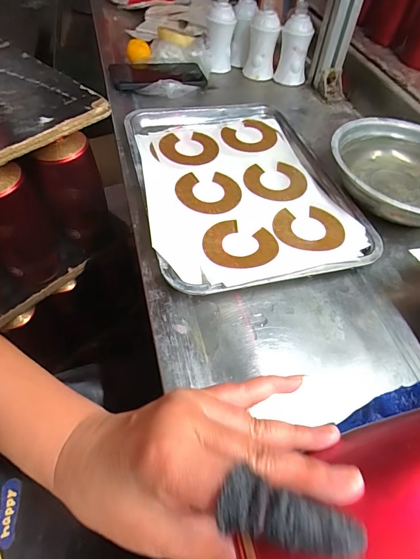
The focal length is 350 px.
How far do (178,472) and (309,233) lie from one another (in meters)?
0.33

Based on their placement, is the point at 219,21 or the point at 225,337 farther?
the point at 219,21

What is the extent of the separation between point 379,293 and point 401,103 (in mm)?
407

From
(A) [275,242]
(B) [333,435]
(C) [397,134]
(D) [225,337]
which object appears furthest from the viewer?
(C) [397,134]

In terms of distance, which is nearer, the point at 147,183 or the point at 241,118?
the point at 147,183

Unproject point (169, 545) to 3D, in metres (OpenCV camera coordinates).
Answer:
(-0.020, 0.129, 0.171)

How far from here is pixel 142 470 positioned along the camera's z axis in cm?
16.1

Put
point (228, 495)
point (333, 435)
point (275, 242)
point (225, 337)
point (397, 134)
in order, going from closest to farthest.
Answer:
point (228, 495) → point (333, 435) → point (225, 337) → point (275, 242) → point (397, 134)

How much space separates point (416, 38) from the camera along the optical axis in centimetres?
71.1

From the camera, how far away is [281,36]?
64.3cm

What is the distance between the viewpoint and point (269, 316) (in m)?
0.36

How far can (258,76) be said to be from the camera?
683 millimetres

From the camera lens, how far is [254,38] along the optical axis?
25.86 inches

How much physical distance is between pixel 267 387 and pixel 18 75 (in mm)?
500

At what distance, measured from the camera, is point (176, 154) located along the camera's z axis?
0.50m

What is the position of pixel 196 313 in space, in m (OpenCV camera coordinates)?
(-0.013, 0.034, 0.351)

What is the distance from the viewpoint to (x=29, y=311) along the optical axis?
54.9 centimetres

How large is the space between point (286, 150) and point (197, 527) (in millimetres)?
487

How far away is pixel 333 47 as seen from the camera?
61.8cm

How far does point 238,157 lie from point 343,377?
0.34m

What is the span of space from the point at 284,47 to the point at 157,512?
29.16 inches

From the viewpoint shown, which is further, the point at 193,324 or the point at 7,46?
the point at 7,46

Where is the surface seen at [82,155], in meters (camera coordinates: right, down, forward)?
(-0.165, -0.161, 0.459)
